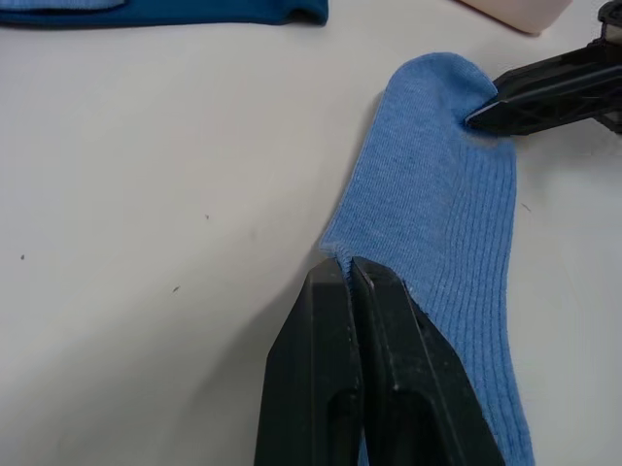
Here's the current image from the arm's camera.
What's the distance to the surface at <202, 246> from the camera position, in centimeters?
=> 12.7 cm.
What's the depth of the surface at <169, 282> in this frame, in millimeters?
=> 117 mm.
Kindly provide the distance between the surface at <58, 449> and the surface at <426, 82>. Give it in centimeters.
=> 19.0 cm.
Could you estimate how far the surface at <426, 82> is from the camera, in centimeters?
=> 18.0 cm.
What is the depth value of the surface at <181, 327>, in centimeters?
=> 11.1 cm.
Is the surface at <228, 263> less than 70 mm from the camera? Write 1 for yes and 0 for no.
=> 0
